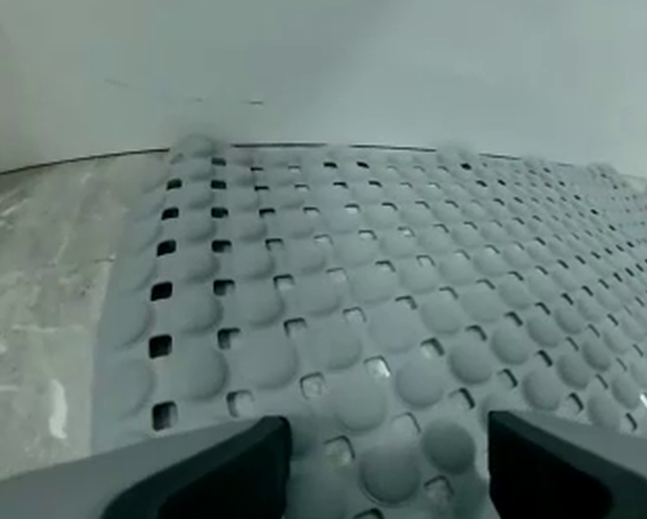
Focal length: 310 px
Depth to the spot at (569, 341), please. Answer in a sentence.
The spot at (569, 341) lies at roughly 0.136 m from the camera.
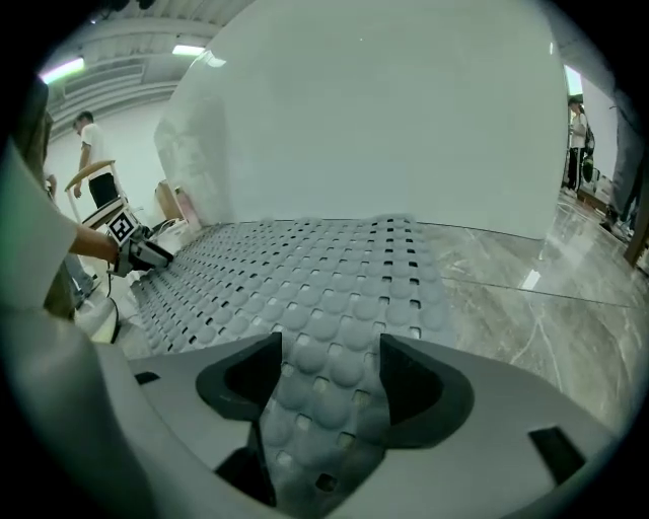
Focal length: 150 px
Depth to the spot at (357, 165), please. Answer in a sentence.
The spot at (357, 165) lies at roughly 0.234 m from the camera.
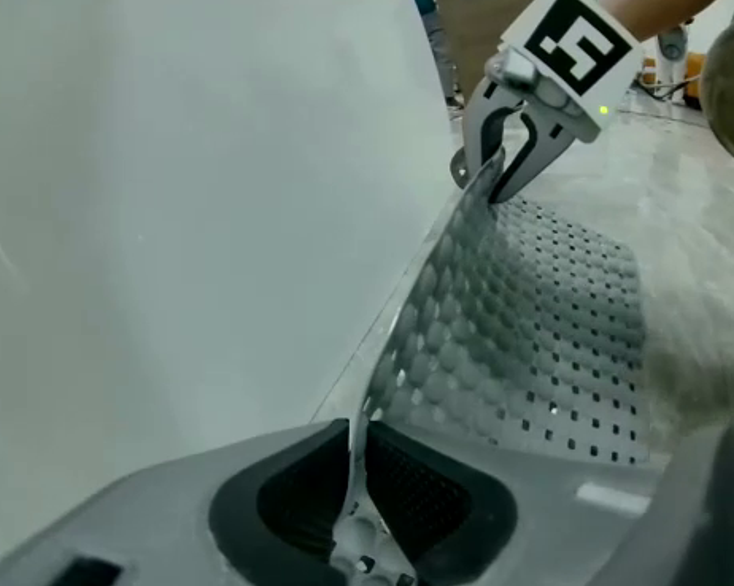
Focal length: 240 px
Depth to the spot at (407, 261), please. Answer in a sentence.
The spot at (407, 261) lies at roughly 0.440 m from the camera.
